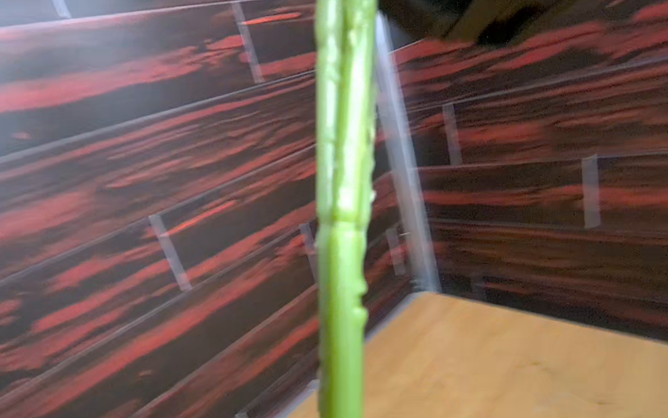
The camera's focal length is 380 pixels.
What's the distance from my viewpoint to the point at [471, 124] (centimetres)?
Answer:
68 cm, roughly.
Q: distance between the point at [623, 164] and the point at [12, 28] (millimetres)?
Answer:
About 756 mm, straight-line.
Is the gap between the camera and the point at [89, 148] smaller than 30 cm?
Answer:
no
